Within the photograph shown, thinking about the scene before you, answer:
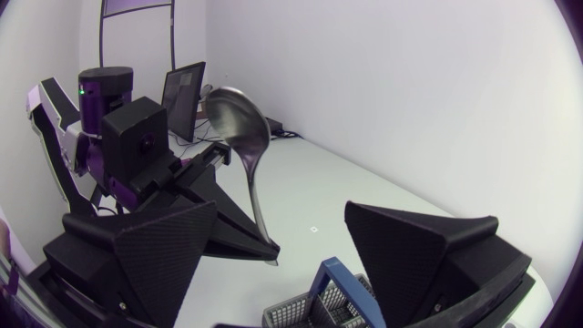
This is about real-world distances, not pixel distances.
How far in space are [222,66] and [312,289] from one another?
2092 mm

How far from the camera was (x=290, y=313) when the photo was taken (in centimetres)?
22.8

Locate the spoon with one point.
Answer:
[239, 118]

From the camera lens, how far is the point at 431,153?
538 millimetres

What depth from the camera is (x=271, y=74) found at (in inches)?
47.01

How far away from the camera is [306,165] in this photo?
2.670 feet

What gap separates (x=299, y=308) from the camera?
0.750ft

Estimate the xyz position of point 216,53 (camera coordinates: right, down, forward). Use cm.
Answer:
(-73.6, -110.5, 200.7)

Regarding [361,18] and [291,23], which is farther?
[291,23]

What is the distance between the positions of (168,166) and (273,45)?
1.16 metres

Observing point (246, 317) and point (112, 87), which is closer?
point (112, 87)

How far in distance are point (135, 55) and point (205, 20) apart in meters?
1.01

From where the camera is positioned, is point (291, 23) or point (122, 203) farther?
point (291, 23)

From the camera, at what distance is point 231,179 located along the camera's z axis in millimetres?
718

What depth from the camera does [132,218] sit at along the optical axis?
2.02 inches

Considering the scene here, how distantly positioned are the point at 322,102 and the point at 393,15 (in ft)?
1.64

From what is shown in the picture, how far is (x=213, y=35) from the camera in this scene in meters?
1.97

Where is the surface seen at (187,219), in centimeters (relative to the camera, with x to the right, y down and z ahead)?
(-3.7, 2.5, 7.1)
